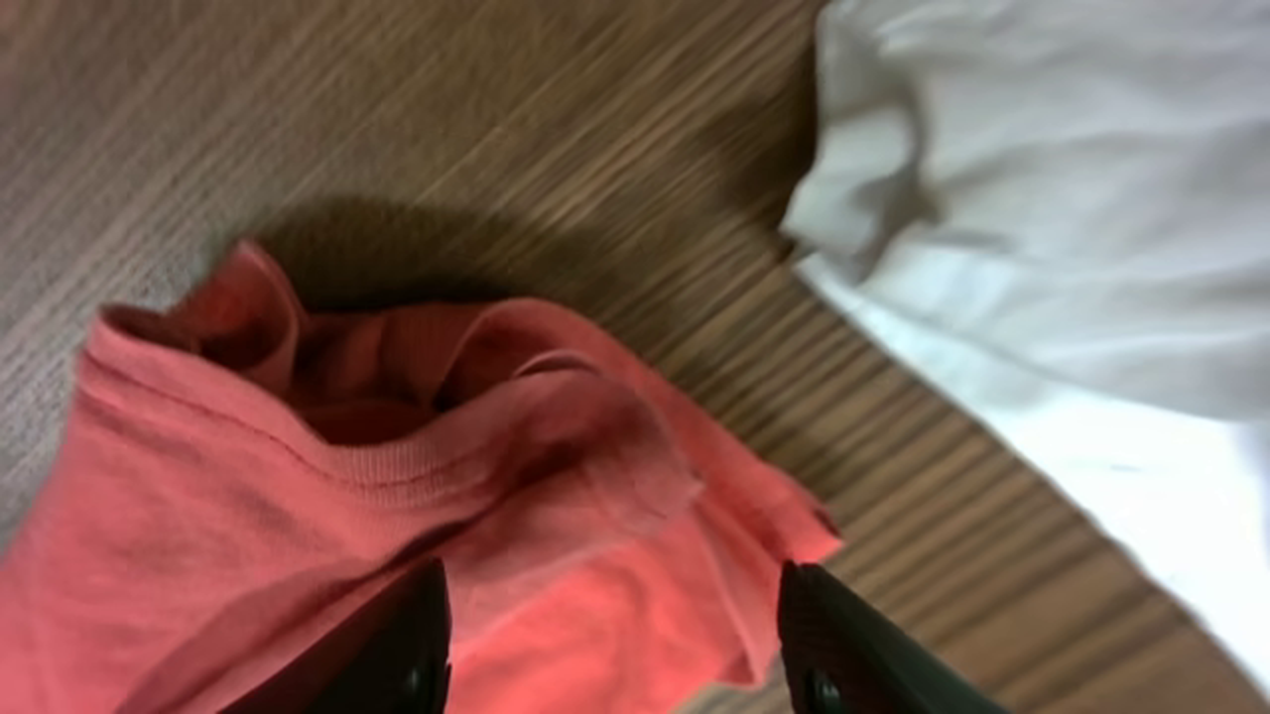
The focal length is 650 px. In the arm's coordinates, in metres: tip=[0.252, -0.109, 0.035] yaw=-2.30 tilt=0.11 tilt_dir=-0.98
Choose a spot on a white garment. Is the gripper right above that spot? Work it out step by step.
White garment: at (1028, 217)
Going straight down, the gripper lands at: (625, 524)
Error right in the image: about 0.067 m
Error up in the image: about 0.051 m
Image right, in the arm's axes = (cos(yaw), sin(yaw)) = (cos(-2.30), sin(-2.30)) = (-0.666, -0.746)
Image up, in the arm's axes = (-sin(yaw), cos(yaw)) = (0.746, -0.666)
Move = error right * image right + error up * image up = 0.067 * (-0.666, -0.746) + 0.051 * (0.746, -0.666) = (-0.007, -0.084) m
Target = tip + move = (0.252, -0.109) + (-0.007, -0.084) = (0.245, -0.193) m
Length of the move = sqrt((-0.007)^2 + (-0.084)^2) = 0.084 m
Lined up (within 0.02 m)? 0.084 >= 0.02, so no
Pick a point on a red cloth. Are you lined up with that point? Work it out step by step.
Red cloth: at (306, 449)
Going straight down, the gripper lands at: (625, 524)
Error right in the image: about -0.052 m
Error up in the image: about 0.016 m
Image right, in the arm's axes = (cos(yaw), sin(yaw)) = (cos(-2.30), sin(-2.30)) = (-0.666, -0.746)
Image up, in the arm's axes = (-sin(yaw), cos(yaw)) = (0.746, -0.666)
Move = error right * image right + error up * image up = -0.052 * (-0.666, -0.746) + 0.016 * (0.746, -0.666) = (0.047, 0.028) m
Target = tip + move = (0.252, -0.109) + (0.047, 0.028) = (0.299, -0.081) m
Length of the move = sqrt(0.047^2 + 0.028^2) = 0.055 m
Lined up (within 0.02 m)? 0.055 >= 0.02, so no
